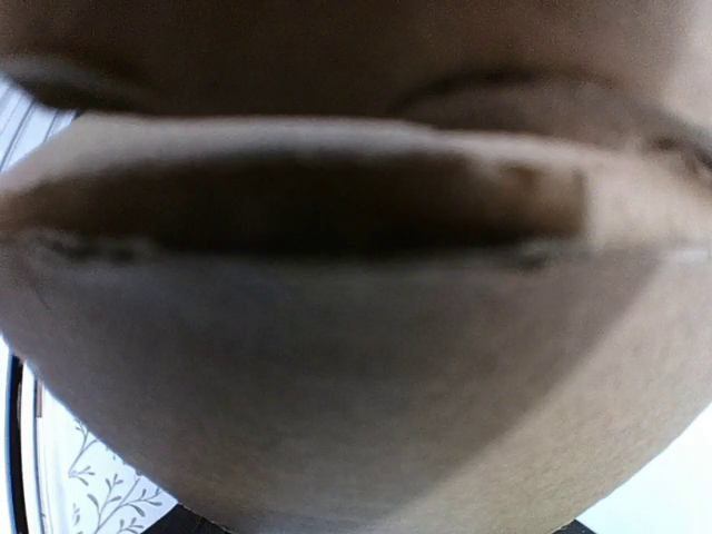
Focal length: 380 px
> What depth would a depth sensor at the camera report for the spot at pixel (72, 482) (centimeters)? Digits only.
17.3
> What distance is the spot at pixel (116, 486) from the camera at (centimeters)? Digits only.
19.5
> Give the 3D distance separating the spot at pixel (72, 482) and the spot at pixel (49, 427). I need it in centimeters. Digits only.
4.0
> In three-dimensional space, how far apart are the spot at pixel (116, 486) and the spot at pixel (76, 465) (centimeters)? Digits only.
3.2
